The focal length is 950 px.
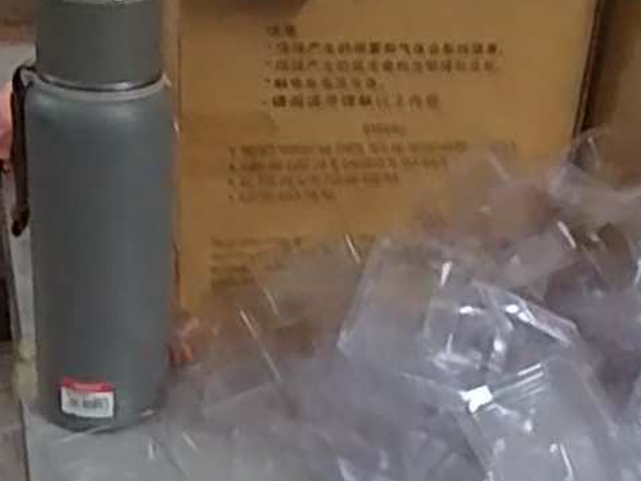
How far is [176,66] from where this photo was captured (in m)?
0.608

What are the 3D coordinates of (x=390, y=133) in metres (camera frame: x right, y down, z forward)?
(0.048, -0.074, 0.659)

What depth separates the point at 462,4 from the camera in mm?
616

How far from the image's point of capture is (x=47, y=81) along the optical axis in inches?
20.16

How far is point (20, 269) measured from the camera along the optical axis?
78.3 centimetres

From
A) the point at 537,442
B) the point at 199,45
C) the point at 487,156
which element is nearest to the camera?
the point at 537,442

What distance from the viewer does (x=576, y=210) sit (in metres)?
0.614

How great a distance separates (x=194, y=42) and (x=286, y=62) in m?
0.061

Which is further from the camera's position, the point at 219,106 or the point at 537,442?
the point at 219,106

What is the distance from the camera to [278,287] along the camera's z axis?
0.676 meters

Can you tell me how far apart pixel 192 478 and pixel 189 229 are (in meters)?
0.178

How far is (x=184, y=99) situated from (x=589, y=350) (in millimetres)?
300

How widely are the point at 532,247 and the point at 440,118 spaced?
0.109 meters

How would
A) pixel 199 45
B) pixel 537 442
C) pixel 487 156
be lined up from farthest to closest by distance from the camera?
pixel 487 156
pixel 199 45
pixel 537 442

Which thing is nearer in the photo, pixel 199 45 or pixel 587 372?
pixel 587 372

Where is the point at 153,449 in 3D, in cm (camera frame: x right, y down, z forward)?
(-10.2, 12.7, 57.8)

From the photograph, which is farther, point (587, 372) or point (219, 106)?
point (219, 106)

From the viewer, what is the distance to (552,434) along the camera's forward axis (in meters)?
0.503

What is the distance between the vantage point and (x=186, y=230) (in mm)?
660

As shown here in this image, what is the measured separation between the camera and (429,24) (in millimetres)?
618

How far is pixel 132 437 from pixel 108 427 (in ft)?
0.057

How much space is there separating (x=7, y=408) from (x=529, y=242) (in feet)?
2.699

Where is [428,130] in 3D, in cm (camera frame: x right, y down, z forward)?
(7.4, -7.6, 65.9)
